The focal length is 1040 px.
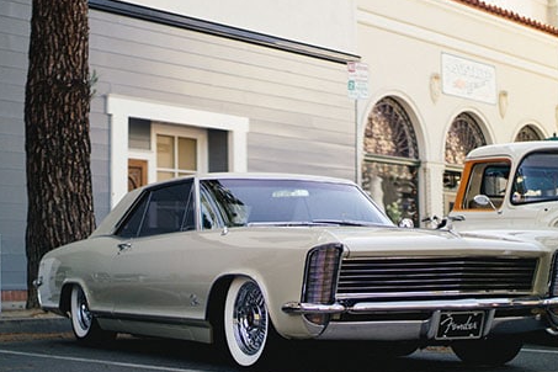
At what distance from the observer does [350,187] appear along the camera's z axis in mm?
7999

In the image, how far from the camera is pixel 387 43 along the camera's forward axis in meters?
19.4

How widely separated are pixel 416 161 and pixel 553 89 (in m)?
5.71

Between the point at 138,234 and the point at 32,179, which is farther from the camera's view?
the point at 32,179

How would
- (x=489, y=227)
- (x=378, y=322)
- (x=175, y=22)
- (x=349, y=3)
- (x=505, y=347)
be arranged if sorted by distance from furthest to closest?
(x=349, y=3), (x=175, y=22), (x=489, y=227), (x=505, y=347), (x=378, y=322)

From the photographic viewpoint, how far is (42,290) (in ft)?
31.1

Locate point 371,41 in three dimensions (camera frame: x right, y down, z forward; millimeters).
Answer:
(1675, -2623, 18958)

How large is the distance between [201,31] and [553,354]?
29.2 feet

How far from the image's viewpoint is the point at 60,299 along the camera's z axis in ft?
29.8

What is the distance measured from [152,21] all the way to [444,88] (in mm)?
7719

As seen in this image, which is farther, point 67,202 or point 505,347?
point 67,202

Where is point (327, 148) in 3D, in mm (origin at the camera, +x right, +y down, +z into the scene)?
(819, -640, 17806)

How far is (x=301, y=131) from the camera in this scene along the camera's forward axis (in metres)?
17.3

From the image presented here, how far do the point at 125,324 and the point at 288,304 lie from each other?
2.31 meters

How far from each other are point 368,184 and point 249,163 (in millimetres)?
3729

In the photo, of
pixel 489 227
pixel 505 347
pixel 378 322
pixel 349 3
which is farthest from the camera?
pixel 349 3

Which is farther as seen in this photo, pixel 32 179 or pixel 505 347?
pixel 32 179

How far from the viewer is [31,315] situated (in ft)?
34.1

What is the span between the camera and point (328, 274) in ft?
19.8

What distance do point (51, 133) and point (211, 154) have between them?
565cm

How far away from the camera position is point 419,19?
20103mm

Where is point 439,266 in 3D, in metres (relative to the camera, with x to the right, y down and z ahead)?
(0.98, 0.49, 6.38)

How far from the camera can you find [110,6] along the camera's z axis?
47.0 ft
